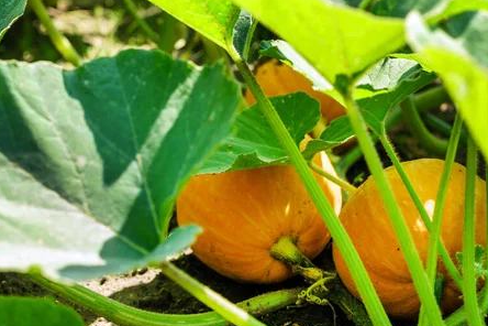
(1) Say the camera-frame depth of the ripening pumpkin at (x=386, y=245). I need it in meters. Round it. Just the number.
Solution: 1.6
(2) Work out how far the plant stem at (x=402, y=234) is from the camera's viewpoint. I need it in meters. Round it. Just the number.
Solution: 1.3
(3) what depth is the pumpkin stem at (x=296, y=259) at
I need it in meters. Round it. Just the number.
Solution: 1.7
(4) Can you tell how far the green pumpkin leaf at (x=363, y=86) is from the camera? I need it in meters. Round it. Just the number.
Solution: 1.5
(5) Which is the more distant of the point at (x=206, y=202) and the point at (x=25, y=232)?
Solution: point at (x=206, y=202)
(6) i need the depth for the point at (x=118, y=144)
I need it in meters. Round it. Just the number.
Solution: 1.3
